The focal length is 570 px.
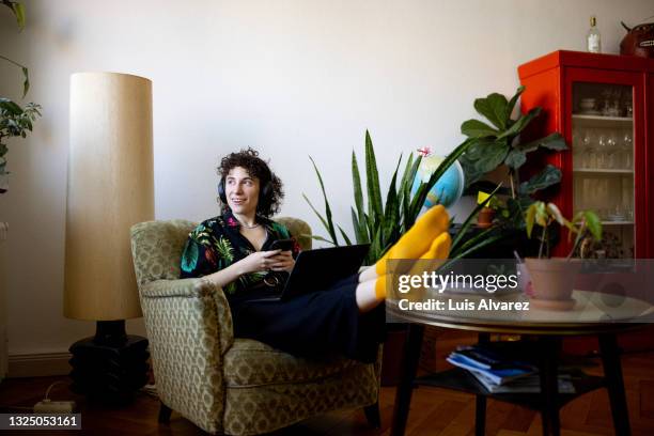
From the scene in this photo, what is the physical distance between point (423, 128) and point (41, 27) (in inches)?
79.9

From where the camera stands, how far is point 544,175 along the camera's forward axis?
10.3 feet

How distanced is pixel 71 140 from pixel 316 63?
4.50ft

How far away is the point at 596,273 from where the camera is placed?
2.88 meters

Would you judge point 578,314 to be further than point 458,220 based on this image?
No

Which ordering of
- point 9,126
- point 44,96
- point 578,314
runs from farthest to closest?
point 44,96 → point 9,126 → point 578,314

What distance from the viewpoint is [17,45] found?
2635 mm

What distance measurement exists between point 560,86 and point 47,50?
2.63m

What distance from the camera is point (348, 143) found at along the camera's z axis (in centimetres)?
317

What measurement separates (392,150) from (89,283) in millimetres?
1773

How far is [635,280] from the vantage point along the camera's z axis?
11.5 ft

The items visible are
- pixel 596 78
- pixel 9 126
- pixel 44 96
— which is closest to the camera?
pixel 9 126

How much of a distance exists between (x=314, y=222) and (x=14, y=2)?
172 centimetres

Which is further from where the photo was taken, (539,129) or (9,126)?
(539,129)

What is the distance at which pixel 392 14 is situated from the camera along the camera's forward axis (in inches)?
127

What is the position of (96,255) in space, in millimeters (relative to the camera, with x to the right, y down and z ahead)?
(-895, 147, 2234)

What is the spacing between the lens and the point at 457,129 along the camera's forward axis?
3.39 meters

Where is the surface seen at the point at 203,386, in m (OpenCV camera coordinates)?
(-0.36, 0.49, 1.69)

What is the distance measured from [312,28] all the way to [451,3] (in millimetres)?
881

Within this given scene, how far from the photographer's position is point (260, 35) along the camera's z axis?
299 centimetres

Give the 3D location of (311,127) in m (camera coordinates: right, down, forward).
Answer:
(-0.08, -0.49, 3.10)

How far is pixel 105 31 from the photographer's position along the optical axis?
274 centimetres

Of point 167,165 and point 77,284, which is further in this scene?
point 167,165
